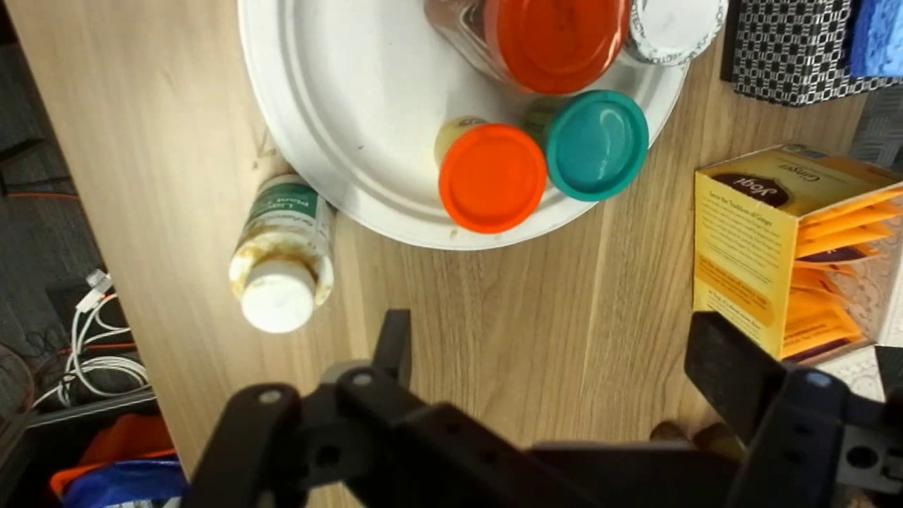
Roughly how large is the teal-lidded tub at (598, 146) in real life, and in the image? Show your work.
Physical span ≈ 5.0 cm
Opposite edges: (596, 90), (596, 201)
Apparent span = 201 - 90 = 111 px
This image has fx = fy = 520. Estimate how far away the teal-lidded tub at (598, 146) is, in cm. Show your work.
Depth = focal length * physical span / apparent span = 520 * 5.0 / 111 = 23.4 cm
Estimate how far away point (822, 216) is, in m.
0.26
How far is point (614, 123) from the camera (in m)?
0.24
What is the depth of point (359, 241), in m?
0.29
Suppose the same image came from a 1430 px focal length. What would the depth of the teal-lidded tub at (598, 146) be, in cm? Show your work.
Depth = focal length * physical span / apparent span = 1430 * 5.0 / 111 = 64.4 cm
